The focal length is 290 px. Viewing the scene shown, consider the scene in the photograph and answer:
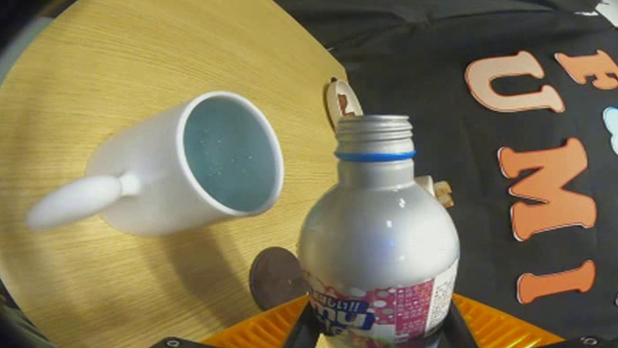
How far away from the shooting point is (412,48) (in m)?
0.763

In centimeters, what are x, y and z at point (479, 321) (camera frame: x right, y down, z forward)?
(7.0, 7.4, 9.2)

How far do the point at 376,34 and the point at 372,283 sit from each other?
908mm

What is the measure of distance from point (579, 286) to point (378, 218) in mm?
876

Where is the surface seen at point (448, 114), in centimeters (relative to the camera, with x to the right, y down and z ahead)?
(37.9, -19.8, 72.2)

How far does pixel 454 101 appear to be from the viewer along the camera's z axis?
71.6cm

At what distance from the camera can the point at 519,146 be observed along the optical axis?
2.031 feet

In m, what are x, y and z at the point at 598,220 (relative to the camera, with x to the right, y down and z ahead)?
(0.780, 0.138, 0.475)

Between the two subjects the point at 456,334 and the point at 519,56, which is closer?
the point at 456,334

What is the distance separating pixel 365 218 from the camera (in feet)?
0.317

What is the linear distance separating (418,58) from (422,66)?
0.034m

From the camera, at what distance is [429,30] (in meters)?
0.734

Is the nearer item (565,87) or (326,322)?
(326,322)

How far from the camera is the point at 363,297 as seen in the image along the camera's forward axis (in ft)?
0.309

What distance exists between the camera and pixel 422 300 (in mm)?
93

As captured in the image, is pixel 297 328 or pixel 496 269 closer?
pixel 297 328

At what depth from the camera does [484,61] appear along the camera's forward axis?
673 mm

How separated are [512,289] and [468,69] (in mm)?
737

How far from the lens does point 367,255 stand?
9.2 cm

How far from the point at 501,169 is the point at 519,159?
64mm

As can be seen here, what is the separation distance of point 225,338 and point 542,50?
1.026 metres
